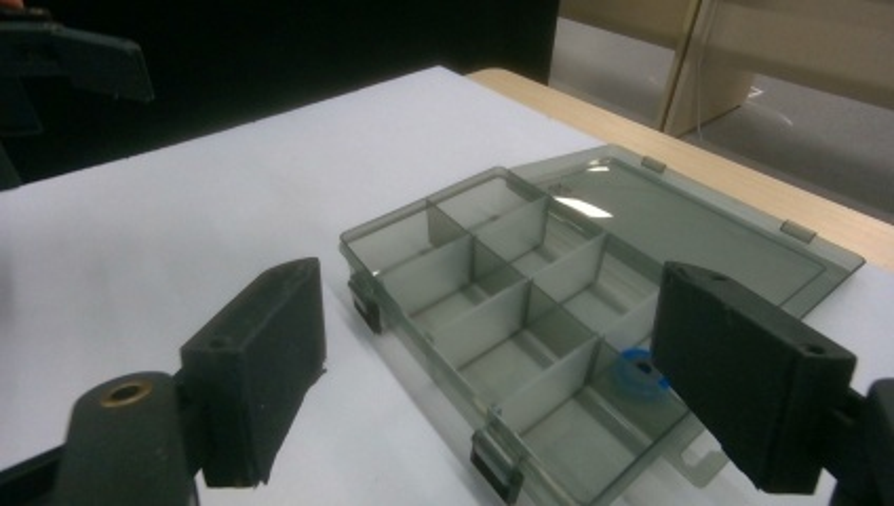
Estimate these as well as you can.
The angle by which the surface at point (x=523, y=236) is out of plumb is 1°.
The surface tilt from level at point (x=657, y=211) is 1°.
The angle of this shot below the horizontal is 41°.
